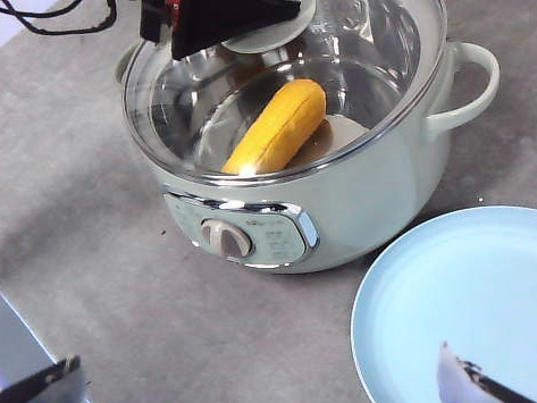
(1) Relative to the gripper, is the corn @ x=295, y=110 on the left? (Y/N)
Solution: N
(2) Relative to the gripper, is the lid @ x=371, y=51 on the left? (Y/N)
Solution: N
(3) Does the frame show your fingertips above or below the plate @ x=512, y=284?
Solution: below
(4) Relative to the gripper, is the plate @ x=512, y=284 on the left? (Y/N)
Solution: N
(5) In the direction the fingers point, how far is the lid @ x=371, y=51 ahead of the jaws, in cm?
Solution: 35.7 cm
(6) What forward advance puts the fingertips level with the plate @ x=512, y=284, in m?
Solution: 0.233 m
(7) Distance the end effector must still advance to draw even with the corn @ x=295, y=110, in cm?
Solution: 31.3 cm
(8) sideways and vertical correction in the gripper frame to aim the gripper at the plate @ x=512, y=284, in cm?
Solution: 18.2 cm to the right / 7.4 cm down
